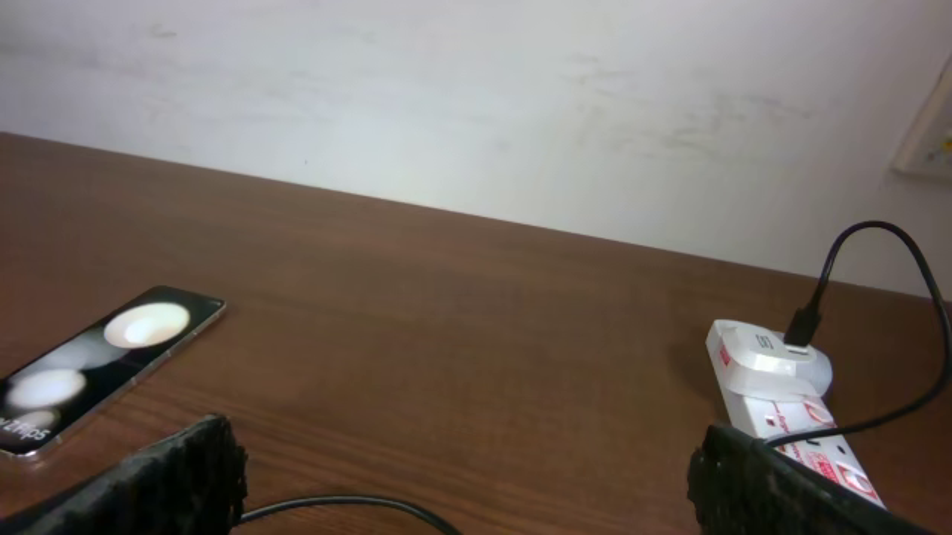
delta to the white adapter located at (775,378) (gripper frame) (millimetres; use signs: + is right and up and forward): (206, -134, 195)
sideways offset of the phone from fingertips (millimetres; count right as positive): -264
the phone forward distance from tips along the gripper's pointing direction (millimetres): 175
